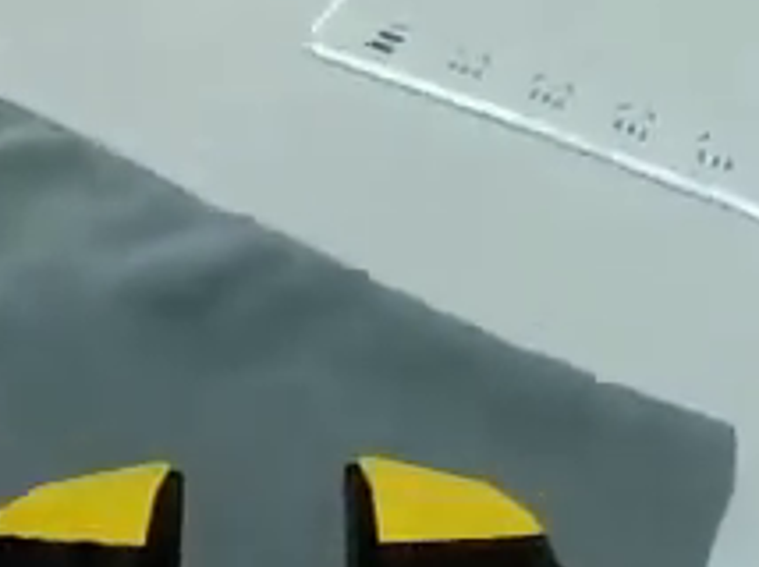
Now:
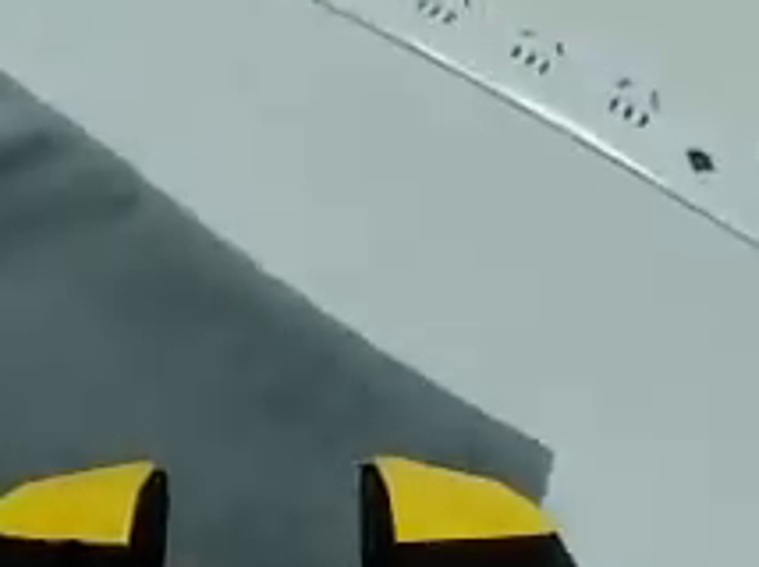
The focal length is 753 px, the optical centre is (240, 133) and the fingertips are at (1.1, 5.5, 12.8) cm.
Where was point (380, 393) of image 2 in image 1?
[585, 410]
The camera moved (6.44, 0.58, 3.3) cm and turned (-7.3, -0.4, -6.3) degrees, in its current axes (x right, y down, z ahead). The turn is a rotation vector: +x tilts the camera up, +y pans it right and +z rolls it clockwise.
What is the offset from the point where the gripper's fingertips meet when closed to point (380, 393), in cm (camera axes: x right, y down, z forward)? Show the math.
In image 1: (585, 410)
Lens distortion: too large to triangulate
Depth by eye ≈ 17.8 cm
Right of the camera ≈ 3.5 cm
Down from the camera ≈ 6.5 cm
Offset = (right, down, depth) − fingertips = (3.5, 6.5, 17.8) − (1.1, 5.5, 12.8) = (2.4, 1.0, 5.0) cm
Would closing now pinch that exact spot? no
